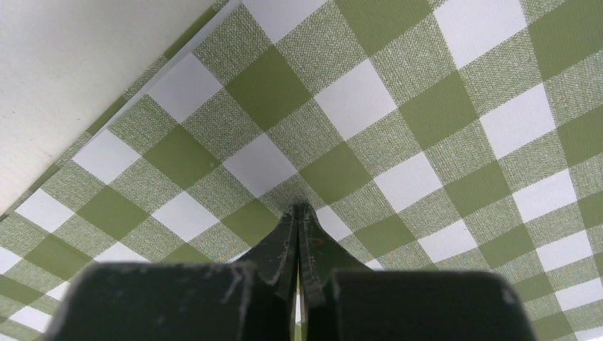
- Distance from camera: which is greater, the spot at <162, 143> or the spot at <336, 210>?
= spot at <336, 210>
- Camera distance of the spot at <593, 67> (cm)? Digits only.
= 11.4
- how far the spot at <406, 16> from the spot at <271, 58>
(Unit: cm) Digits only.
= 4.9
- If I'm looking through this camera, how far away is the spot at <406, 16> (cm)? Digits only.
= 10.5
